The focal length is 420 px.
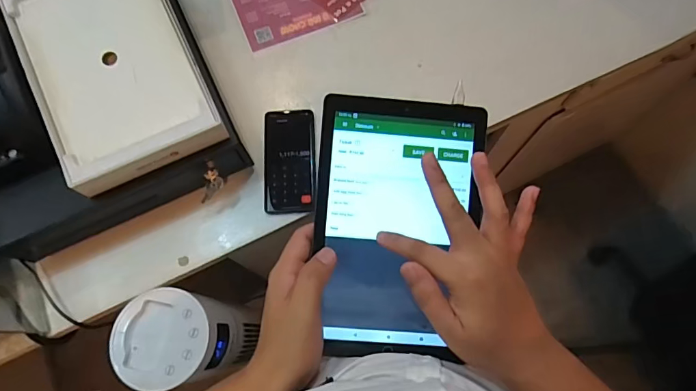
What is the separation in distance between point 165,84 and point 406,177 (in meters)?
0.347

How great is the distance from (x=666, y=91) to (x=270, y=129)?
3.897 ft

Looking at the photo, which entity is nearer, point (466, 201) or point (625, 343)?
point (466, 201)

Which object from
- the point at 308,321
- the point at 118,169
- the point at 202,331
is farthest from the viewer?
the point at 202,331

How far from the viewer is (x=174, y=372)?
1.804 ft

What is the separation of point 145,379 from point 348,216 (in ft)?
1.235

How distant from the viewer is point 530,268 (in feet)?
4.940

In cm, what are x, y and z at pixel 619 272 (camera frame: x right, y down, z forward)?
(83.4, 23.7, 129.0)

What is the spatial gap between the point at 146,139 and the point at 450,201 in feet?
1.258

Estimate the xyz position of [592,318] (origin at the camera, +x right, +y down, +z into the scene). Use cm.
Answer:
(78.9, 39.8, 135.3)

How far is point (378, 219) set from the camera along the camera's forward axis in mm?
403

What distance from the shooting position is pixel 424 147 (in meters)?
0.404

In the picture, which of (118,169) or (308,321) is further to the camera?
(118,169)

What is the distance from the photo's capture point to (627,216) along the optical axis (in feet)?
4.086

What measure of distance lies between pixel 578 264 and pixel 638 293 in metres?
0.181

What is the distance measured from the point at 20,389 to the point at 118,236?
0.838 m

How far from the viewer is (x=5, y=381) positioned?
105.8 centimetres

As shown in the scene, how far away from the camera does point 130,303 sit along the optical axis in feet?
1.898

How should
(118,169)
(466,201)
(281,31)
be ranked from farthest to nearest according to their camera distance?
(281,31) > (118,169) > (466,201)

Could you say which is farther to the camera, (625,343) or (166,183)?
(625,343)

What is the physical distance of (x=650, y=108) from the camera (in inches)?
49.97

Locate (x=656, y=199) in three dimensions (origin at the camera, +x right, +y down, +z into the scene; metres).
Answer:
(1.049, 0.013, 1.425)

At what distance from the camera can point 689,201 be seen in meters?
1.331
